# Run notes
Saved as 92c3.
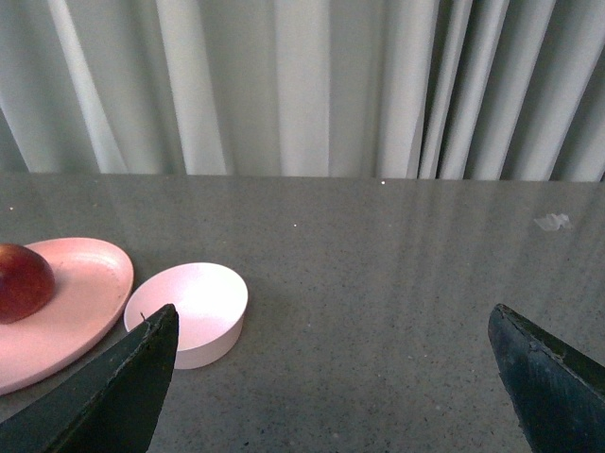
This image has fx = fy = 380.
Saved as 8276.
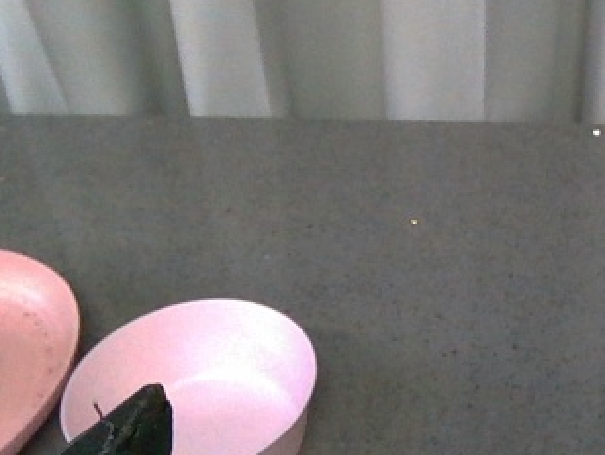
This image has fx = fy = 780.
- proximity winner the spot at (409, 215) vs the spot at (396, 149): The spot at (409, 215)
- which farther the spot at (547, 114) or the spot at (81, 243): The spot at (547, 114)
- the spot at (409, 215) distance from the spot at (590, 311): 17cm
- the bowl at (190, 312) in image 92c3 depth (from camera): 42cm
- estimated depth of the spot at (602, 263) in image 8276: 51cm
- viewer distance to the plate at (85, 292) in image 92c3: 45cm
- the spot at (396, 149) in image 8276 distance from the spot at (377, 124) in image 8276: 6cm
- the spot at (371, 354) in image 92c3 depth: 38cm
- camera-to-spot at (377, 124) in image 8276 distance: 73cm
